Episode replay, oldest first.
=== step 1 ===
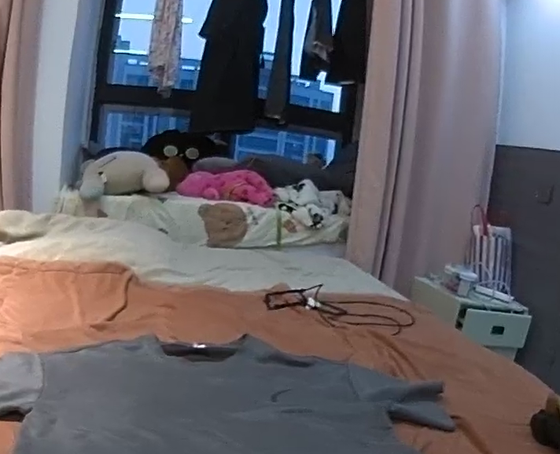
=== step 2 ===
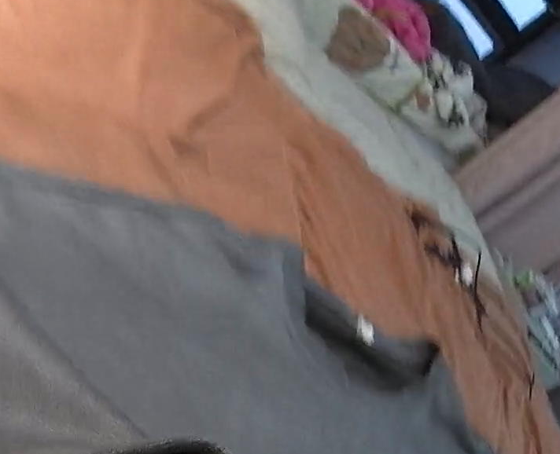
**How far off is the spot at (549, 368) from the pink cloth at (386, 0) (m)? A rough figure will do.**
about 1.3 m

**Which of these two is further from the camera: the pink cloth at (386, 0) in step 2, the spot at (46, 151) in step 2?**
the pink cloth at (386, 0) in step 2

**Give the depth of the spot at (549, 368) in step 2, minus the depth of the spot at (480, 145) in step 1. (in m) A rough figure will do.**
-0.6 m

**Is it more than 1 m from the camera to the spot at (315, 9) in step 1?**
yes

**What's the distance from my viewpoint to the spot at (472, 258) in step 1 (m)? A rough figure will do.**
about 2.1 m

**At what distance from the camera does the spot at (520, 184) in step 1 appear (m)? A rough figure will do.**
about 2.1 m

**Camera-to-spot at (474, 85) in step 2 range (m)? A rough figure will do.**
about 1.6 m

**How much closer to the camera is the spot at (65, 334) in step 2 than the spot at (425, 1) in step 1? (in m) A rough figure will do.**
1.7 m

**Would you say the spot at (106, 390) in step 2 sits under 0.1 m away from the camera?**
no

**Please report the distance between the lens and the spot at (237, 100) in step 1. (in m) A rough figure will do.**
about 2.3 m

